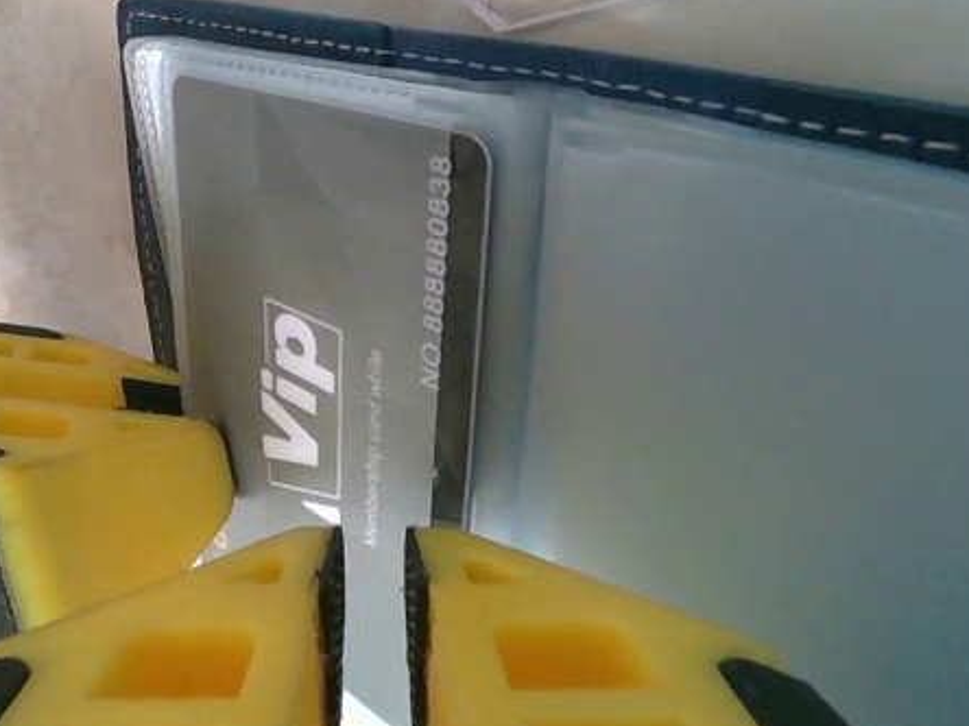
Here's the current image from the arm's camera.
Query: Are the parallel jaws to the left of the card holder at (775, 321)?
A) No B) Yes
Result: B)
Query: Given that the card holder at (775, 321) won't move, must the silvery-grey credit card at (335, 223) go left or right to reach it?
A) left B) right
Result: B)
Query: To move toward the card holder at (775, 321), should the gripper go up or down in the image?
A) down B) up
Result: B)
